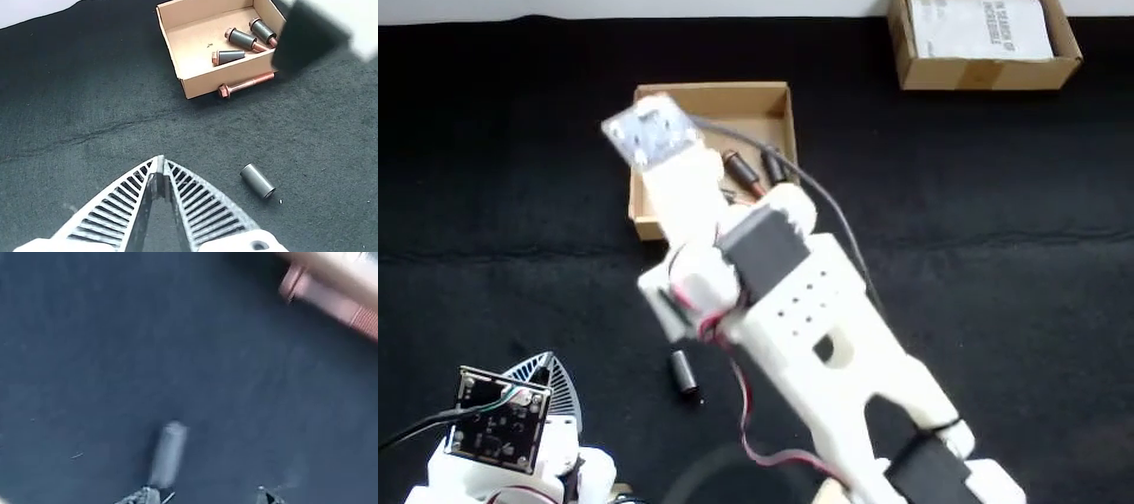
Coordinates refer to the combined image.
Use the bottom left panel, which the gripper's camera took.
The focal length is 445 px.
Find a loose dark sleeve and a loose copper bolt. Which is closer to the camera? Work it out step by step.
Loose dark sleeve: pixel (167, 451), depth ~ 27.6 cm
Loose copper bolt: pixel (343, 309), depth ~ 24.9 cm
Depths: 24.9 < 27.6
Answer: loose copper bolt
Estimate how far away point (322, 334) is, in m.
0.26
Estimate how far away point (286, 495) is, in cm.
27.2
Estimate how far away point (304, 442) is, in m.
0.27
